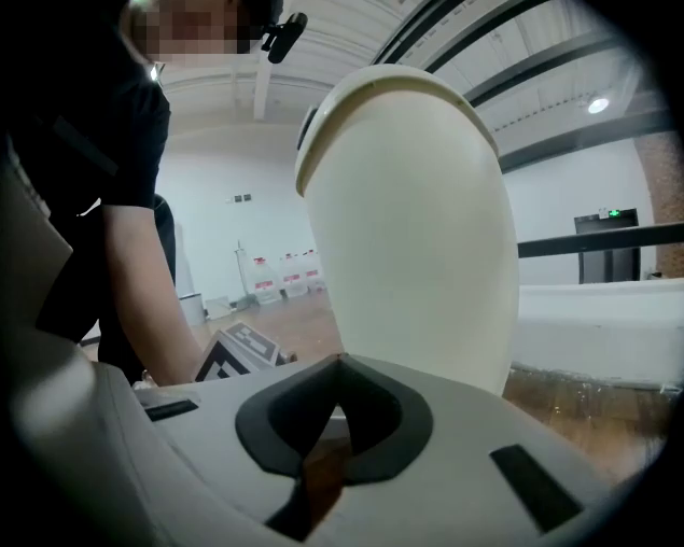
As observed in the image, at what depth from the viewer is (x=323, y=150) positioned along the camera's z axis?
0.141m

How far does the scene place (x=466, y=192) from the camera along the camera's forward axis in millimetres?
86

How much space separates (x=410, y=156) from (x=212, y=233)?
256.4 centimetres

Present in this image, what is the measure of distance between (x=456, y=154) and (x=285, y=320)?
1161 mm

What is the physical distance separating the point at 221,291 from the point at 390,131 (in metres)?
2.440

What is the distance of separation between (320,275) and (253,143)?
8.030ft

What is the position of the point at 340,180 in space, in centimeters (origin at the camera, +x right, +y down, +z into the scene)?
(-0.1, -8.6, 13.7)

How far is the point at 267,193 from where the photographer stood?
85.21 inches

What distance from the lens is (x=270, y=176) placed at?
85.74 inches

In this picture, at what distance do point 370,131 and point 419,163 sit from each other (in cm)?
4.6

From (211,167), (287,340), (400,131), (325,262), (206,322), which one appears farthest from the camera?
(211,167)

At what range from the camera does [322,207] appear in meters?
0.175

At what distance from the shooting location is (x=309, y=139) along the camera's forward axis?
14.1cm

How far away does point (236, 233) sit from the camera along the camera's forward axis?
198.0 cm

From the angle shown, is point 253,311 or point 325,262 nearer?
point 325,262

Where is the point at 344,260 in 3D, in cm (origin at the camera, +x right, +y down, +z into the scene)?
(0.2, -1.4, 16.9)

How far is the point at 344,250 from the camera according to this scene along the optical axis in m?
0.164

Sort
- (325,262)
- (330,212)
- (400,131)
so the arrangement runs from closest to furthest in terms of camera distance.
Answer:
1. (400,131)
2. (330,212)
3. (325,262)

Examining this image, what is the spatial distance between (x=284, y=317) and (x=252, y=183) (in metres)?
2.115

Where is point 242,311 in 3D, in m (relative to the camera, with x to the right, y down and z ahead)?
(-1.109, 0.432, 1.633)

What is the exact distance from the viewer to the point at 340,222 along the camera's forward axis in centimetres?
15.6

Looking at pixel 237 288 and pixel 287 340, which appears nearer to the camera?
pixel 287 340
